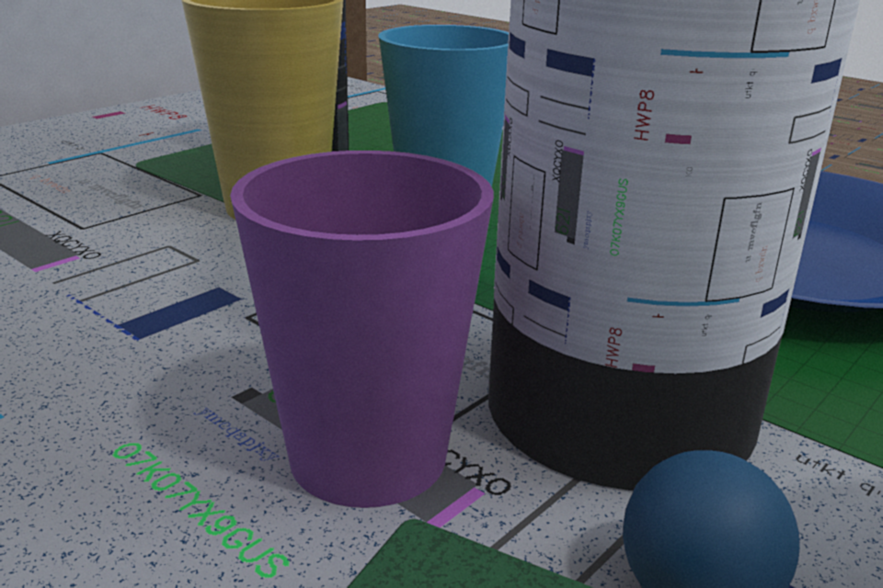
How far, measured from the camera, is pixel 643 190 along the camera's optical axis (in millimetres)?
208

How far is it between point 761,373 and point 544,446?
0.065 metres

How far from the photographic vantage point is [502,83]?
0.420 metres

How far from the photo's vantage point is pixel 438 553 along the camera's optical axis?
19.0 centimetres

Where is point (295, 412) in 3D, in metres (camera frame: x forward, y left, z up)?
(0.228, 0.039, -0.032)

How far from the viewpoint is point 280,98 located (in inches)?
15.21

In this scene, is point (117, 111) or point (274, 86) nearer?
point (274, 86)

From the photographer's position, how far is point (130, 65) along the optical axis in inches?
27.80

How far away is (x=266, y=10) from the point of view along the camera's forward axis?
36.5 cm

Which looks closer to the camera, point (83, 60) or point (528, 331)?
point (528, 331)

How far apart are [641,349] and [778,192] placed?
2.05 inches

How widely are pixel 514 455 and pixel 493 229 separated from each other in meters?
0.180

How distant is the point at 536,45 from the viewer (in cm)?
21.4

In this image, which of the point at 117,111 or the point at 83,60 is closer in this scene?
the point at 117,111

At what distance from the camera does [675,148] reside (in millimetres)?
202

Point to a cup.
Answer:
[265, 79]

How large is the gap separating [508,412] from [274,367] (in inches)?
3.01

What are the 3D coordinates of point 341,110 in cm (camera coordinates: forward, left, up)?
(47.5, 5.5, 10.1)
